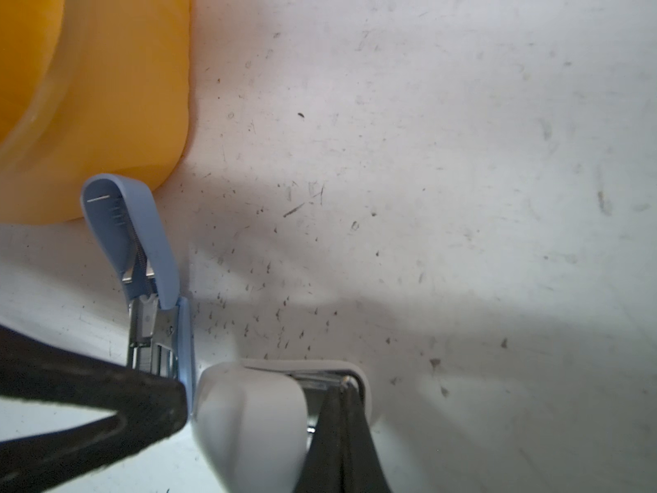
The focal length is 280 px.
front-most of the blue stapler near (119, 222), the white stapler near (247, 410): The white stapler
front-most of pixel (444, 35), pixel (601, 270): Pixel (601, 270)
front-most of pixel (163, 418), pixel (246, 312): Pixel (163, 418)
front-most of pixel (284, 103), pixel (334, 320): Pixel (334, 320)
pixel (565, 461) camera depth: 8.8cm
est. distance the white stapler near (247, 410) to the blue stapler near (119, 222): 10.9cm
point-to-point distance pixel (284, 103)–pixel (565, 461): 17.8cm
